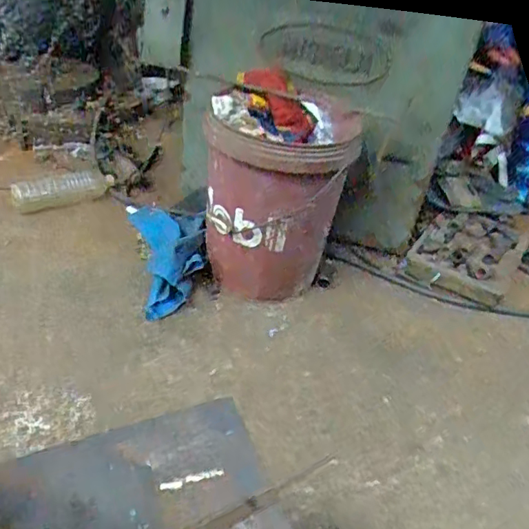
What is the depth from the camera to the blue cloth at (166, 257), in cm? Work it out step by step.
Opposite edges: (146, 206), (166, 317)
True size parallel to the image plane ≈ 26.4 cm
Size in pixels = √((166 − 146)² + (317 − 206)²) = 113 px
Focal length ≈ 530 px
Distance from the camera = focal length × true size ÷ size in pixels = 530 × 26.4 ÷ 113 = 123.8 cm
